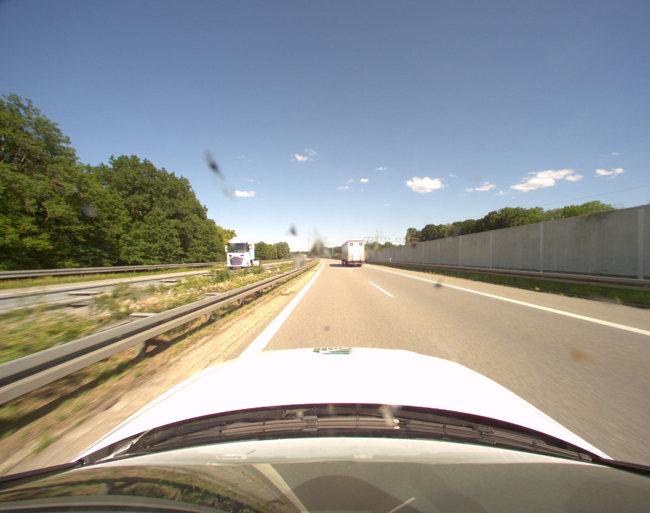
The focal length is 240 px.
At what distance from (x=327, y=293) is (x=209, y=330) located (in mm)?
5993

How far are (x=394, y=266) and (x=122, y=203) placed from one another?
50.5m

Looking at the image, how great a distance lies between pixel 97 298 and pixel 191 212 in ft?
205

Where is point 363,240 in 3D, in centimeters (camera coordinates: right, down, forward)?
(508, -216, 3586)

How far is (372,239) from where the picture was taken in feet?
117

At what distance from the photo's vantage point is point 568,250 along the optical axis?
37.2 feet

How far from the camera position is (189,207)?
2217 inches

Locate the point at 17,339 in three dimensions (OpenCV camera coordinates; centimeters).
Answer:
(-277, 74, 216)

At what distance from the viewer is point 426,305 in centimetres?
766

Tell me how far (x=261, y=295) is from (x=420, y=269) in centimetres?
2014

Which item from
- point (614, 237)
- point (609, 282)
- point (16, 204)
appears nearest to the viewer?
point (609, 282)

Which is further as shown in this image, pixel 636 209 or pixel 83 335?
pixel 636 209

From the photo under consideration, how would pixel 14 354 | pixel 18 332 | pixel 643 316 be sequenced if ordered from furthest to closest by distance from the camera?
pixel 643 316, pixel 18 332, pixel 14 354

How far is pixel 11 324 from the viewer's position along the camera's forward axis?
8.04ft

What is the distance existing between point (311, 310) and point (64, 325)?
202 inches

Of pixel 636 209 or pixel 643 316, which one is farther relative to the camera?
pixel 636 209

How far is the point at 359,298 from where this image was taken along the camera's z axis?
9076 millimetres

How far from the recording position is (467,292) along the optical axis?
1017 centimetres

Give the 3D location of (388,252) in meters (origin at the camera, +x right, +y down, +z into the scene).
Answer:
(10.98, -0.49, 45.14)

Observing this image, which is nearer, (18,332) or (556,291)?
(18,332)

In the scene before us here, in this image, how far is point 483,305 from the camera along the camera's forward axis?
7415 mm

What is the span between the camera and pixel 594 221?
1017 cm

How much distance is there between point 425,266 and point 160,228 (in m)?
44.3
